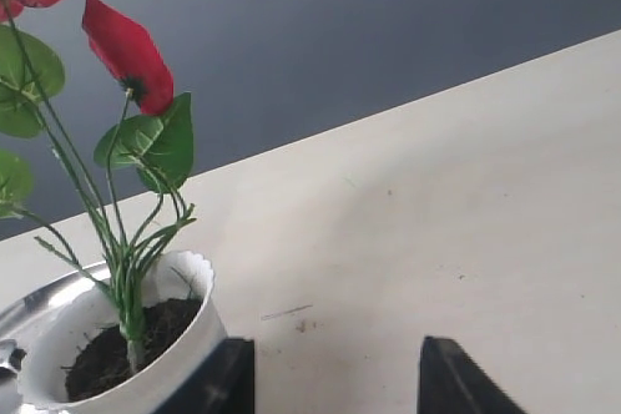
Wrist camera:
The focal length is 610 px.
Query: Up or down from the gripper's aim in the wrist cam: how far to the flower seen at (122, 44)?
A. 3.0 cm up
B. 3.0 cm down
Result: A
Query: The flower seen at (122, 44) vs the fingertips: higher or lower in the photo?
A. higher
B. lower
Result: A
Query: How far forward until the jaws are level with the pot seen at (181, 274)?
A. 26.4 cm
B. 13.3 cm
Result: A
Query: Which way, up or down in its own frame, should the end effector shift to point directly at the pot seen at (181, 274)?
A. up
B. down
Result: B
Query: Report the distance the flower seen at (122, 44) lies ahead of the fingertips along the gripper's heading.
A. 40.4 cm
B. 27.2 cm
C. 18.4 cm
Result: A
